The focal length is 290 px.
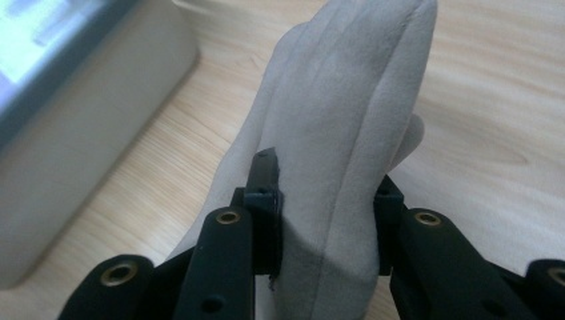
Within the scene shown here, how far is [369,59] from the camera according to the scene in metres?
0.072

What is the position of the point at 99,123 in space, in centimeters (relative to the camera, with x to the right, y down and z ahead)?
(-12.6, -2.5, 19.8)

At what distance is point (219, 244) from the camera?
63 millimetres

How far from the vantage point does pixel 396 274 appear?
0.071 m

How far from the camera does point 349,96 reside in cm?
7.4

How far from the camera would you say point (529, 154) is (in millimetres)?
165

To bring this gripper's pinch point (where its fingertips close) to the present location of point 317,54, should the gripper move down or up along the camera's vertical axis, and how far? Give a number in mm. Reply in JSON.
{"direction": "up", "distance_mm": 38}

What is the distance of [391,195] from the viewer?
0.075 m

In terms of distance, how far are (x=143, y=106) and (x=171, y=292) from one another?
0.193 m

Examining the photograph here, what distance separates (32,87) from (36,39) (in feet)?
0.219

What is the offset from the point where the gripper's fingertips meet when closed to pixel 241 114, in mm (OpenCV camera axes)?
(-40, -42, 110)

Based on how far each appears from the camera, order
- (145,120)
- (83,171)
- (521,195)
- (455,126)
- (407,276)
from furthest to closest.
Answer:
(145,120) > (83,171) > (455,126) > (521,195) > (407,276)

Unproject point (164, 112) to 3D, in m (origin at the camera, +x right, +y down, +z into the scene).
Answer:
(-0.098, -0.039, 0.241)

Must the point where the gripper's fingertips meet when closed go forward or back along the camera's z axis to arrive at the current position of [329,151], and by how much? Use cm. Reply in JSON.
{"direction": "back", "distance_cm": 3.6}

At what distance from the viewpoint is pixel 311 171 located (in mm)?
78

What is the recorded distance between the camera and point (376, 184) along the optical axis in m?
0.075

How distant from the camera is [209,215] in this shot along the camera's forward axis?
0.075m

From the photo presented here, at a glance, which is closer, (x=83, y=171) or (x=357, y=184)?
(x=357, y=184)

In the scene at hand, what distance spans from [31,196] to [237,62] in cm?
17.3

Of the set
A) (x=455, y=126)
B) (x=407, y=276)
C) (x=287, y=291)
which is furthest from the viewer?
(x=455, y=126)

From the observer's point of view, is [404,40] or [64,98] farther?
[64,98]

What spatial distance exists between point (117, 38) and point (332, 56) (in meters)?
0.161

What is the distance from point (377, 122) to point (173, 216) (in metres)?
0.172

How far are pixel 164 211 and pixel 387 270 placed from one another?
0.170m

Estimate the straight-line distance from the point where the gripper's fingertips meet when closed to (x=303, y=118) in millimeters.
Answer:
36

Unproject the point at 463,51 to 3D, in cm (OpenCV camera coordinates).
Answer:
(12.6, -7.5, 20.0)

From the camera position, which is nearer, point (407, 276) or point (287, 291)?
point (407, 276)
